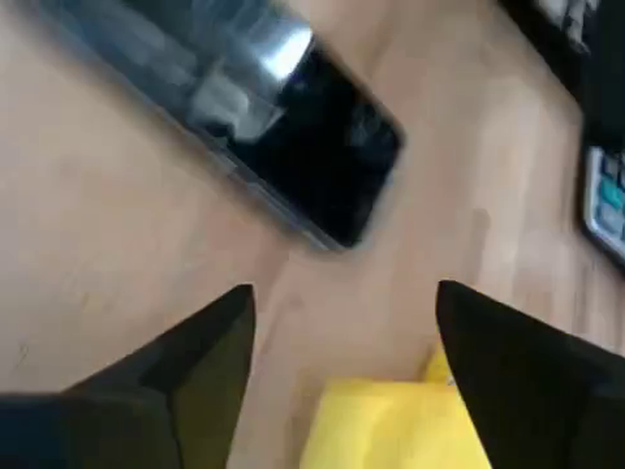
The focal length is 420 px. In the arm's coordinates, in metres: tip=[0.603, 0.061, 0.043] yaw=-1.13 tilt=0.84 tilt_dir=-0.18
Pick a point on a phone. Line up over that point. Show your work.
Phone: at (272, 136)
Spot straight below the gripper: (261, 321)
Gap right in the image ≈ 0.000 m
Gap up in the image ≈ 0.073 m
Image right, in the arm's axes = (cos(yaw), sin(yaw)) = (cos(-1.13), sin(-1.13)) = (0.427, -0.904)
Image up, in the arm's axes = (-sin(yaw), cos(yaw)) = (0.904, 0.427)
Move = gap right × image right + gap up × image up = 0.000 × (0.427, -0.904) + 0.073 × (0.904, 0.427) = (0.066, 0.031) m
Goal = tip + move = (0.603, 0.061) + (0.066, 0.031) = (0.669, 0.092) m
Distance to move = √(0.066² + 0.031²) = 0.073 m
Lined up before the move (within 0.02 m)? 0.073 ≥ 0.02, so no
